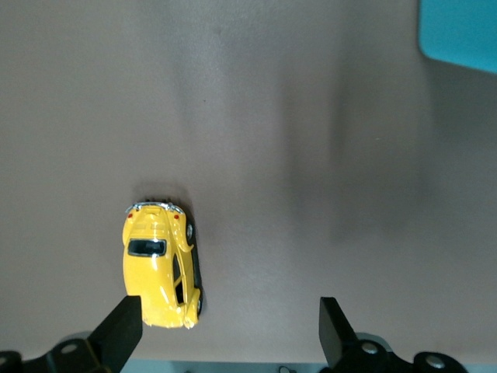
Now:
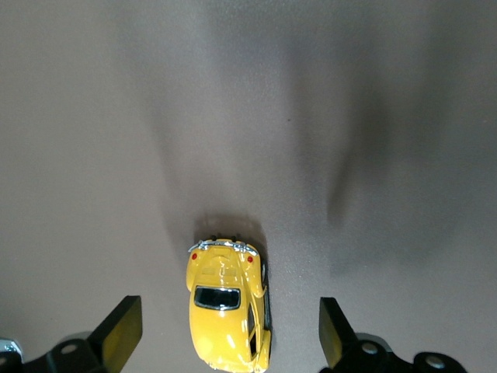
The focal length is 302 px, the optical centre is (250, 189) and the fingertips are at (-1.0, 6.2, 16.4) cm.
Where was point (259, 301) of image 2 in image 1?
[186, 255]
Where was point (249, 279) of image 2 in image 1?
[175, 233]
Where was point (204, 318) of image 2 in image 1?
[135, 264]
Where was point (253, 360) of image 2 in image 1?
[180, 307]
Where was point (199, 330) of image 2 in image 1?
[130, 275]
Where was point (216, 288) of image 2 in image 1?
[146, 239]
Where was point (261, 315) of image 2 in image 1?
[188, 269]
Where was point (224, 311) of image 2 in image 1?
[151, 257]
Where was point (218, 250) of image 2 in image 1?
[150, 209]
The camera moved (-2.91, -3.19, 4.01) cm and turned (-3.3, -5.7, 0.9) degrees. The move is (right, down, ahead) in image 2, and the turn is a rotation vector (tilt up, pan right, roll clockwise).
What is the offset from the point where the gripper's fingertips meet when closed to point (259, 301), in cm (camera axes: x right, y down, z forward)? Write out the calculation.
Same point in image 1: (186, 255)
Lens distortion: small
With the camera's turn undone = (186, 255) rotated by (3.3, 5.7, -0.9) degrees = (218, 237)
Disparity in y = 237 - 301 = -64 px
Pixels from centre = 237 - 189 = 48 px
Depth = (focal length * move down - pixels from centre * move ahead) / disparity = (302 * (-3.19) - 48 * 4.01) / (-64) = (-963.38 - 192.48) / (-64) = -1155.86 / (-64) = 18.1 cm
Right of the camera = (x - centre x) * depth / focal length = (259 - 250) * 18.1 / 302 = 0.5 cm
Down from the camera = (y - centre y) * depth / focal length = (301 - 189) * 18.1 / 302 = 6.7 cm
From the fingertips = (right, down, depth) - fingertips = (0.5, 6.7, 18.1) - (-1.0, 6.2, 16.4) = (1.5, 0.5, 1.7) cm
Between the fingers? no
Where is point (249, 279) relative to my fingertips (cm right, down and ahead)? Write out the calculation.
Same point in image 1: (175, 233)
Lens distortion: small
With the camera's turn undone = (175, 233) rotated by (3.3, 5.7, -0.9) degrees = (207, 216)
Disparity in y = 216 - 279 = -63 px
Pixels from centre = 216 - 189 = 27 px
Depth = (focal length * move down - pixels from centre * move ahead) / disparity = (302 * (-3.19) - 27 * 4.01) / (-63) = (-963.38 - 108.27) / (-63) = -1071.65 / (-63) = 17.0 cm
Right of the camera = (x - centre x) * depth / focal length = (249 - 250) * 17.0 / 302 = -0.1 cm
Down from the camera = (y - centre y) * depth / focal length = (279 - 189) * 17.0 / 302 = 5.1 cm
From the fingertips = (right, down, depth) - fingertips = (-0.1, 5.1, 17.0) - (-1.0, 6.2, 16.4) = (0.9, -1.1, 0.6) cm
Between the fingers? maybe
